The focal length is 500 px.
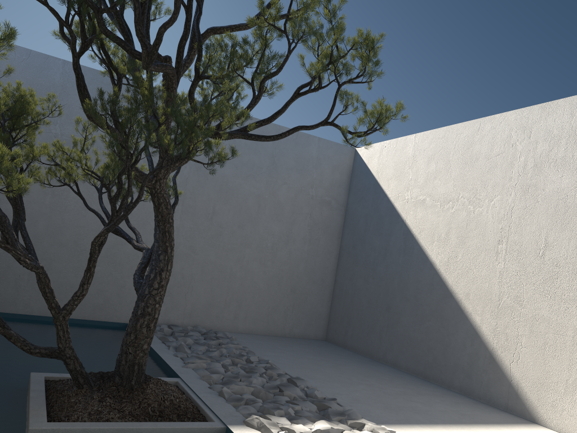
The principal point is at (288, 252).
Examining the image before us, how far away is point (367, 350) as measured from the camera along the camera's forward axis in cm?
614

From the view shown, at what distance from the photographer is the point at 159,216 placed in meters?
3.05

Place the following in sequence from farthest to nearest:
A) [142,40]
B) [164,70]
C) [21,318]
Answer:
[21,318] → [164,70] → [142,40]

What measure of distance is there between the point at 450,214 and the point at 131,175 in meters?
3.75

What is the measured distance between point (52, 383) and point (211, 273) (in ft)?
10.4

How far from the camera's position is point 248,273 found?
6.43 meters

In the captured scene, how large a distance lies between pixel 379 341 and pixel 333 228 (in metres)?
1.80

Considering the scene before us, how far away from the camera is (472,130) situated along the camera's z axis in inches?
204

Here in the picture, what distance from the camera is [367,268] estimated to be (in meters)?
6.41

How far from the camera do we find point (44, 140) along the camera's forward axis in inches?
209

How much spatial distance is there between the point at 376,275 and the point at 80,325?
350 cm

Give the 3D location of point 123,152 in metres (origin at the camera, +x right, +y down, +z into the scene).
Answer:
(-0.93, -0.56, 2.81)

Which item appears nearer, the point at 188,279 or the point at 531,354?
the point at 531,354

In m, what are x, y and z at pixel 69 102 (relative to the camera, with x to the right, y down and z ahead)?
(-2.37, -1.62, 5.39)

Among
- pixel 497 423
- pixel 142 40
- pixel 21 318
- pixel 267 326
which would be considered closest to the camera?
pixel 142 40

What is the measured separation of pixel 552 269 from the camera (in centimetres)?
415

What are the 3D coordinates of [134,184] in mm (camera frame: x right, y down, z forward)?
(-1026, -458, 3330)

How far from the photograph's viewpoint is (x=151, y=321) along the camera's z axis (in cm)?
289

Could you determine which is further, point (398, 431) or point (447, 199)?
point (447, 199)

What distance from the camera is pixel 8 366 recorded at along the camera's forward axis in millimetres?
3474

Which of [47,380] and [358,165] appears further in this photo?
[358,165]

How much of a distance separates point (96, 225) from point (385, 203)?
3.45m

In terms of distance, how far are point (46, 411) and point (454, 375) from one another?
12.1ft
